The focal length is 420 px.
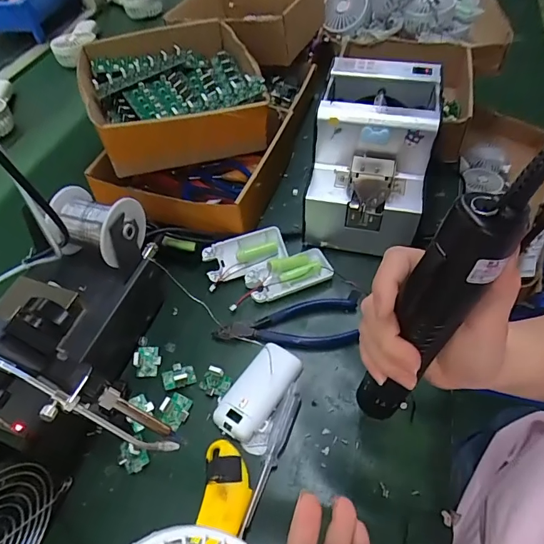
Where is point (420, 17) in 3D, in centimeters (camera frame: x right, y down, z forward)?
(26.9, -46.0, 76.8)

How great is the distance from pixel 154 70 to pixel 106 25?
2.341ft

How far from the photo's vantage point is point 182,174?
565mm

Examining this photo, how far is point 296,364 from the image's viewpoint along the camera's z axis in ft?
1.36

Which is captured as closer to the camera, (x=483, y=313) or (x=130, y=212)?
(x=483, y=313)

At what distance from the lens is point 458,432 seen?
0.53 m

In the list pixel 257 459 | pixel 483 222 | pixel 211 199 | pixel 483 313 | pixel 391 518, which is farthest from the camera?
pixel 211 199

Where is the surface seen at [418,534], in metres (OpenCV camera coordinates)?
(0.111, 0.199, 0.322)

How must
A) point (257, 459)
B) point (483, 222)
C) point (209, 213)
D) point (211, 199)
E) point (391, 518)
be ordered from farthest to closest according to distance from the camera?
point (211, 199)
point (209, 213)
point (257, 459)
point (391, 518)
point (483, 222)

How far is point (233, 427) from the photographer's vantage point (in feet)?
1.23

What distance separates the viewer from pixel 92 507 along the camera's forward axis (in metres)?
0.35

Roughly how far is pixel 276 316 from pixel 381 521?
0.667 feet

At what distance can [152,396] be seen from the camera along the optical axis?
402mm

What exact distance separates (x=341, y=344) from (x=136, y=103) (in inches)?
15.31

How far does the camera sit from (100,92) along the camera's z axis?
21.70 inches

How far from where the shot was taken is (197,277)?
0.49m

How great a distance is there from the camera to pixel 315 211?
1.523 feet

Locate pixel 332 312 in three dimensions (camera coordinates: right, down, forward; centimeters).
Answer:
(6.5, 4.4, 45.9)

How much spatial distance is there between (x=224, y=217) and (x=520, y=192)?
339 mm

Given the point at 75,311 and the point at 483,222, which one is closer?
the point at 483,222

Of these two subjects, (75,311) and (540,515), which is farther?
(75,311)

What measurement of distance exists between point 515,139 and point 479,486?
0.95m

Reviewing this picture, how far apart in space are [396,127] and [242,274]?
22.4 cm
